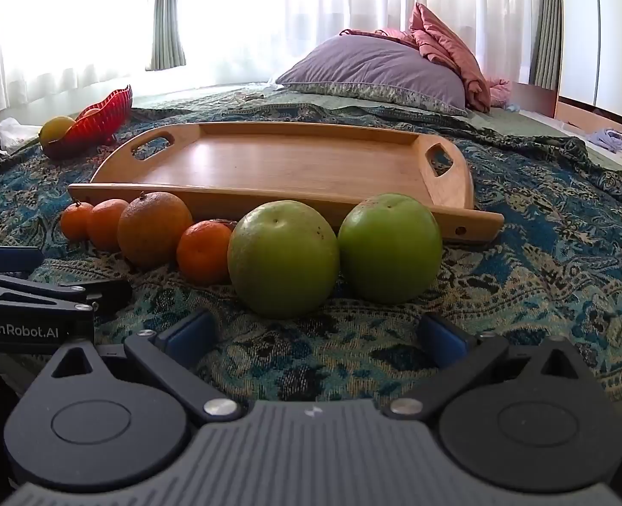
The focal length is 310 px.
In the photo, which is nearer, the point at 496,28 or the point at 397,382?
the point at 397,382

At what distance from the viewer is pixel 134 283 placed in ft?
0.559

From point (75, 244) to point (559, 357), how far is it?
28.7 cm

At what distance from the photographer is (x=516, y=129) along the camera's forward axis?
2.275ft

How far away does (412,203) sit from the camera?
0.153 metres

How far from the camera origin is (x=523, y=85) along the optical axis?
131.0cm

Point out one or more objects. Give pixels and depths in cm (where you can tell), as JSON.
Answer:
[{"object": "small mandarin", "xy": [204, 251], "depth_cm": 16.4}, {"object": "empty wooden tray", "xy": [293, 163], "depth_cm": 32.4}, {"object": "red glass bowl", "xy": [101, 118]}, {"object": "purple pillow", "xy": [374, 71], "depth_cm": 89.4}]

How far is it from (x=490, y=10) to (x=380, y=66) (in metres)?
1.050

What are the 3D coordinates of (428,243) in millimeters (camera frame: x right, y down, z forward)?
(56, -4, 146)

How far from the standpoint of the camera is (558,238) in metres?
0.182

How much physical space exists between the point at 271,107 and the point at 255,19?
1299 mm

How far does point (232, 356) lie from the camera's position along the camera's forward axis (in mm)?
128

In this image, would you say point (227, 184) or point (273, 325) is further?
point (227, 184)

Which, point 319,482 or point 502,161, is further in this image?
point 502,161

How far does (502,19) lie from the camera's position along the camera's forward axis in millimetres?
1151

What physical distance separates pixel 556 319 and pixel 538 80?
185.8 cm

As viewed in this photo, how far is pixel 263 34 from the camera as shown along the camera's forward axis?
1.463 meters

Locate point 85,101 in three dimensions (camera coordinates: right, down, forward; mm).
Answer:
(-1098, -716, 1133)
